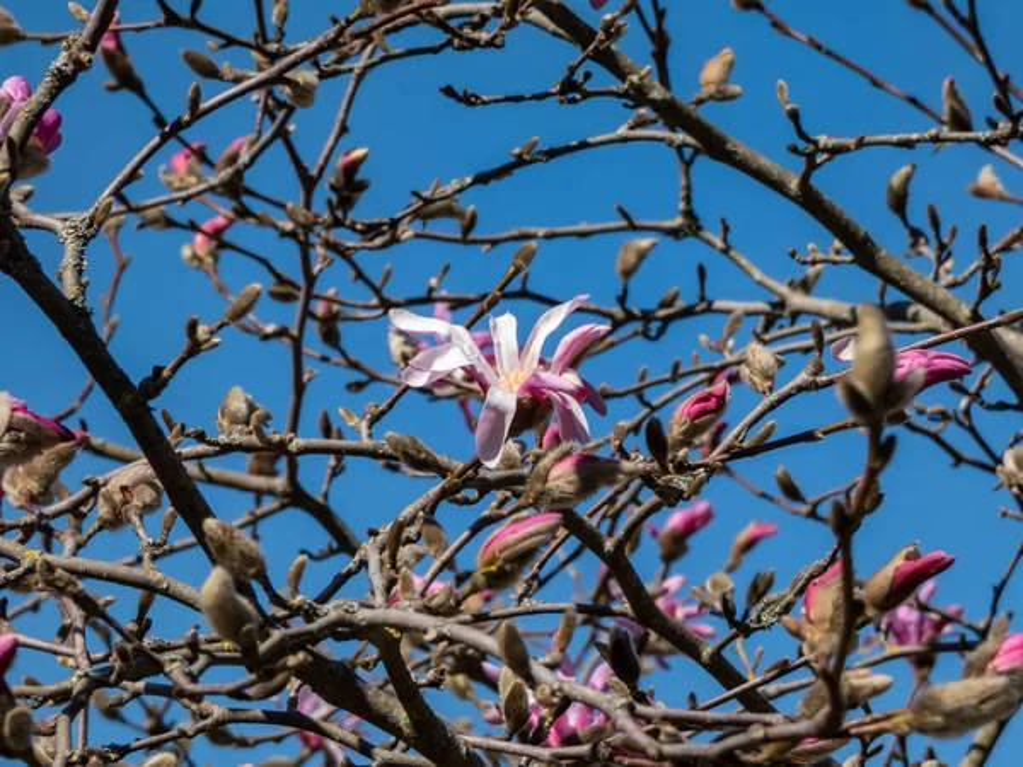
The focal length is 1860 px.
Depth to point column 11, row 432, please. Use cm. 74 cm
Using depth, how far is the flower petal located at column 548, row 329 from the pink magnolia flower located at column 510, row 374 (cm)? 3 cm
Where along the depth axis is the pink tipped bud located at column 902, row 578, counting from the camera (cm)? 67 cm
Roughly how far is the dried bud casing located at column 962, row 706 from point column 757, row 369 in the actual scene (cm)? 23 cm
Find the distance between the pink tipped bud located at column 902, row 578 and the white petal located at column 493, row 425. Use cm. 16 cm
